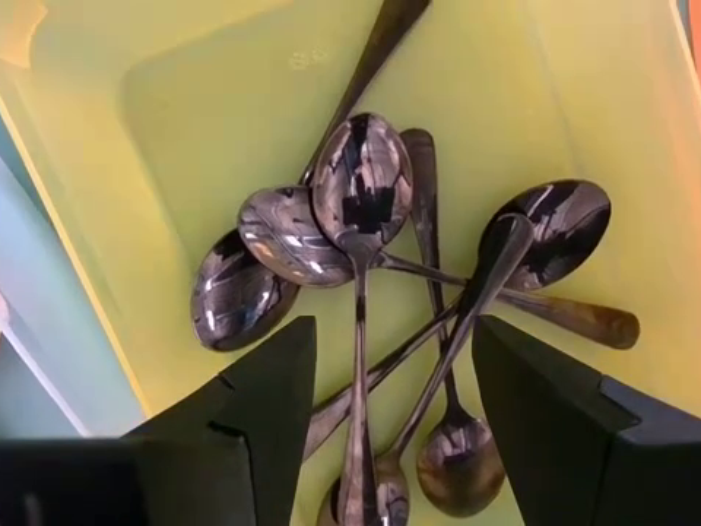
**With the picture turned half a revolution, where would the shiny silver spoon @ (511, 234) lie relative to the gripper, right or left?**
Left.

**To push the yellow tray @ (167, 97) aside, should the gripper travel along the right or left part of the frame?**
Left.

